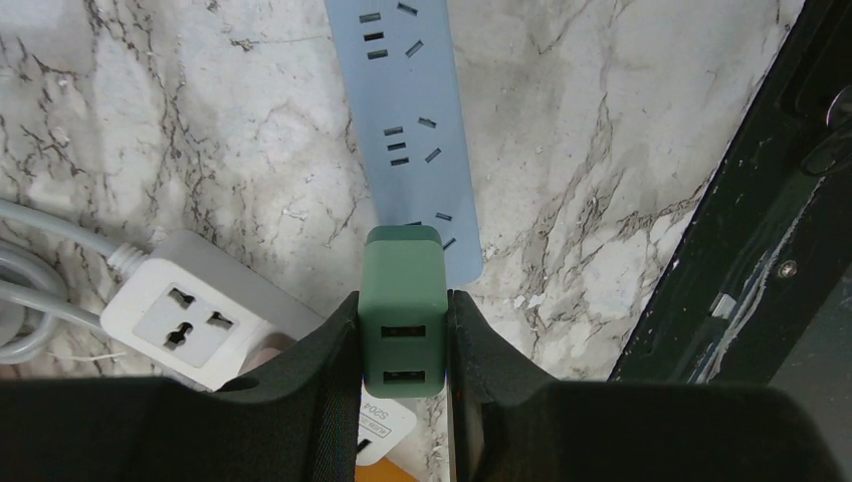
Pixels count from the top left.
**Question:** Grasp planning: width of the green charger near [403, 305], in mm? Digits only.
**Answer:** 25

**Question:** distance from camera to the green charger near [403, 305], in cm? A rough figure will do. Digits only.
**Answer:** 12

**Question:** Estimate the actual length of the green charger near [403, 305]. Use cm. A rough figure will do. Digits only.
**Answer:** 6

